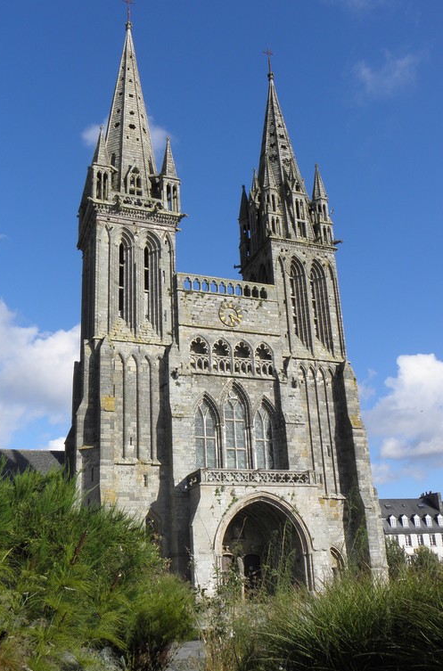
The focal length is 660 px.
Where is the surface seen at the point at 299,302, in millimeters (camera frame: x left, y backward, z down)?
(-4181, -35392, -1778)

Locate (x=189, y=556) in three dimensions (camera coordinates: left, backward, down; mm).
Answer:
(1296, -26411, 8928)

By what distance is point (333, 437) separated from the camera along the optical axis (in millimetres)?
32758

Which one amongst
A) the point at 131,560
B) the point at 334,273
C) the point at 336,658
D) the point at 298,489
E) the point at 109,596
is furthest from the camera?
the point at 334,273

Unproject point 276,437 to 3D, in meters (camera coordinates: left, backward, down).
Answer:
(-2.65, -31.39, 4.91)

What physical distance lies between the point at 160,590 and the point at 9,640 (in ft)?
12.8

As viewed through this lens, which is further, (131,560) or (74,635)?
(131,560)

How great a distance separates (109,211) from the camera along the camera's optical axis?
107 ft

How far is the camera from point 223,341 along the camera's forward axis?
105 feet

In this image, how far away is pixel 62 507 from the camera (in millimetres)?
10895

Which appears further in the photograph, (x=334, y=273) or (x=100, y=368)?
(x=334, y=273)

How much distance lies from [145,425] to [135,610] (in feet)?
65.0

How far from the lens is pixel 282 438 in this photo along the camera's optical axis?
31075 mm

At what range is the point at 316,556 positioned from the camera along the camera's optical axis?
27031 millimetres

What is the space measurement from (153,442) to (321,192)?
18626 mm

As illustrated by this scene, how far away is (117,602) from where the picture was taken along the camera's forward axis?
8.82m

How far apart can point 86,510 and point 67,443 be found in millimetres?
19661

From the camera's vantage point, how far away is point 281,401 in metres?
31.8

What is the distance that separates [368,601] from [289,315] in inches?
1087

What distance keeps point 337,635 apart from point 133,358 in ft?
77.7

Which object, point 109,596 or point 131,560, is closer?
point 109,596

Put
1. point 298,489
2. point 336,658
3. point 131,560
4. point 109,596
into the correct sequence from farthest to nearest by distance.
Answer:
point 298,489
point 131,560
point 109,596
point 336,658

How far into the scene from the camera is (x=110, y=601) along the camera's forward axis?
8.75 metres
